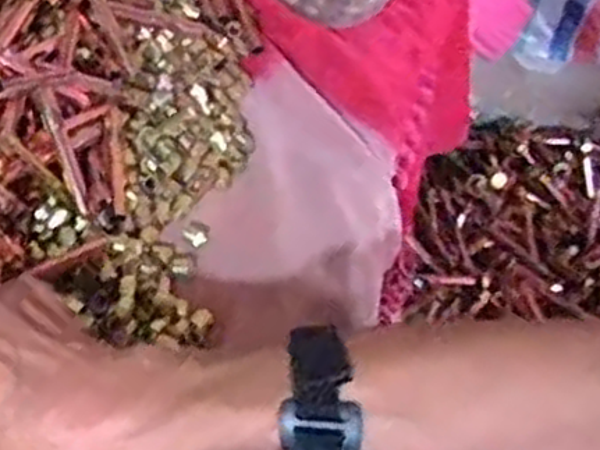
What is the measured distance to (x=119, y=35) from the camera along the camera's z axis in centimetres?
65.0

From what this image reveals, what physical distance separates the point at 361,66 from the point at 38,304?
0.346 m

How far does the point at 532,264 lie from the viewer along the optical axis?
112.1 centimetres

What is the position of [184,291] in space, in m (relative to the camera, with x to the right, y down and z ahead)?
(-0.070, 0.040, 0.581)

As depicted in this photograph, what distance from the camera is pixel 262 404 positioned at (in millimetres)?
440

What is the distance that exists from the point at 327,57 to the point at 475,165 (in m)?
0.499

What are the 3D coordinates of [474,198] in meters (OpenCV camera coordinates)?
(0.198, -0.033, 1.153)

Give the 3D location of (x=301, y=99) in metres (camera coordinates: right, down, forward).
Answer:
(0.001, -0.091, 0.699)

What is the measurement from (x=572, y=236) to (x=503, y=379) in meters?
0.785

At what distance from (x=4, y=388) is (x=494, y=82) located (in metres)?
0.974

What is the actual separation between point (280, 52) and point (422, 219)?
427 millimetres

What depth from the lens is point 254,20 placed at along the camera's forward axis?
0.735 m

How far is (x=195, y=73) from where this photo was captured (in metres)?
0.687

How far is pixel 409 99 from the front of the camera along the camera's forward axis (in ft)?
2.402

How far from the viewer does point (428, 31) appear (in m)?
0.800

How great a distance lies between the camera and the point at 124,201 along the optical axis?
23.94 inches

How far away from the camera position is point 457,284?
1059 mm

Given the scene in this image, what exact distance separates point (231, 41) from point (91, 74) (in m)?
0.126
